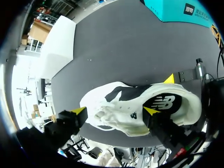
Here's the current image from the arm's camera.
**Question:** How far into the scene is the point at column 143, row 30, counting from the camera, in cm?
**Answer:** Approx. 17.6 cm

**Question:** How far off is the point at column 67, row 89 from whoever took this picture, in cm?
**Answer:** Approx. 32.8 cm

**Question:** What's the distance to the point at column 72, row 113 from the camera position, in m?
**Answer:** Approx. 0.071 m

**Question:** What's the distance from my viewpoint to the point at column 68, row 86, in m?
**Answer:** Approx. 0.322 m

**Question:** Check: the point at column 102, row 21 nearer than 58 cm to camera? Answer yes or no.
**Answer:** Yes

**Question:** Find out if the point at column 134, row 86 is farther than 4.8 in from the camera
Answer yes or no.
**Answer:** Yes

